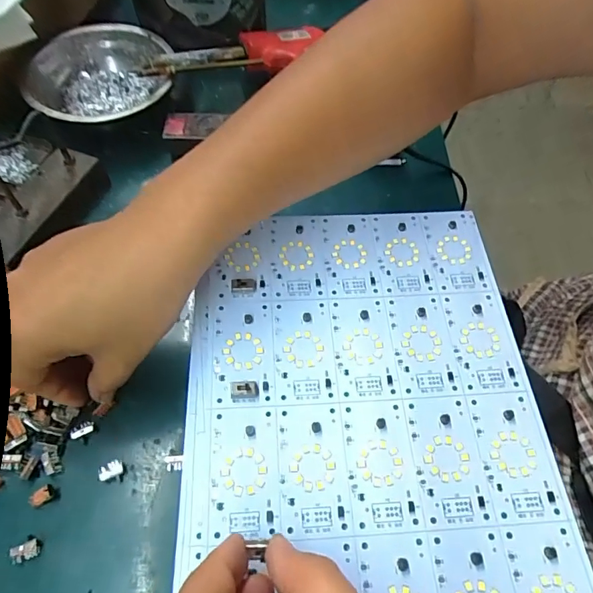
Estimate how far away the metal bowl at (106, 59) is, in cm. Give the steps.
Endpoints: (21, 83), (172, 82)
Physical size ≈ 13.3 cm
Apparent size = √((172 − 21)² + (83 − 82)²) = 151 px
Focal length ≈ 460 px
Depth = focal length × physical size / apparent size = 460 × 13.3 / 151 = 40.5 cm
